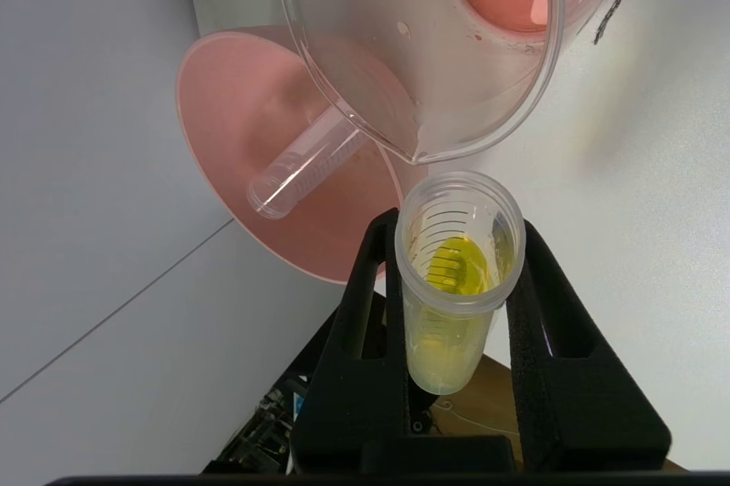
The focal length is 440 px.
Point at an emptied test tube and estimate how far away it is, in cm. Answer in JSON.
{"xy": [333, 139], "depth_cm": 25.6}
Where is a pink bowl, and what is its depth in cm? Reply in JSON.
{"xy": [252, 102], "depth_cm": 26.7}
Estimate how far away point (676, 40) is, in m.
0.177
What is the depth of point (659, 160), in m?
0.210
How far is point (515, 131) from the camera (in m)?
0.238
